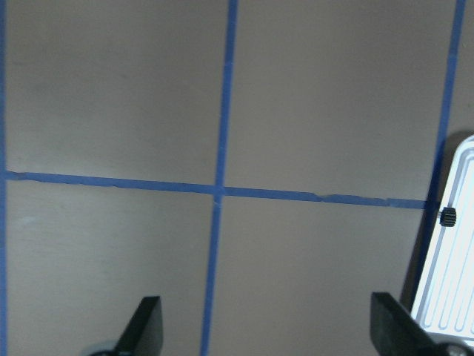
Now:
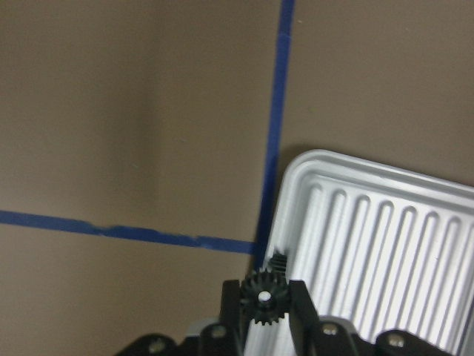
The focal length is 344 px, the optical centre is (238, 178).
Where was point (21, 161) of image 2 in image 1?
[271, 153]
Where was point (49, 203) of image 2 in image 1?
[289, 181]
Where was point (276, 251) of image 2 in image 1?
[445, 206]
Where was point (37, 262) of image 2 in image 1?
[280, 221]
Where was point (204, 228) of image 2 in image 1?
[393, 192]
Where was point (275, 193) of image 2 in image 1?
[443, 166]
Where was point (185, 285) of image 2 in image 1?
[379, 233]
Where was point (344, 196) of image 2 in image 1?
out of view
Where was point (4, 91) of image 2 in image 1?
[261, 107]
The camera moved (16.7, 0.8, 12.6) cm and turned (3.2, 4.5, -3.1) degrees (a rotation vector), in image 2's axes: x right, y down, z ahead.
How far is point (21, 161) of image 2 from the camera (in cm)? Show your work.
Same point in image 1: (271, 153)
Lens distortion: small
Without the rotation = (271, 153) rotated by (-3.2, -4.5, 3.1) degrees = (245, 173)
Parallax in x = 245 - 21 = 224 px
Pixels from centre = 245 - 238 = 7 px
Depth = (focal length * move right - pixels from centre * move ahead) / parallax = (344 * 16.7 - 7 * 12.6) / 224 = (5744.8 - 88.2) / 224 = 5656.6 / 224 = 25.3 cm
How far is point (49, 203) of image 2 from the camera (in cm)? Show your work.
Same point in image 1: (289, 181)
Lens distortion: small
Without the rotation = (289, 181) rotated by (-3.2, -4.5, 3.1) degrees = (261, 202)
Parallax in x = 261 - 49 = 212 px
Pixels from centre = 261 - 238 = 23 px
Depth = (focal length * move right - pixels from centre * move ahead) / parallax = (344 * 16.7 - 23 * 12.6) / 212 = (5744.8 - 289.8) / 212 = 5455 / 212 = 25.7 cm
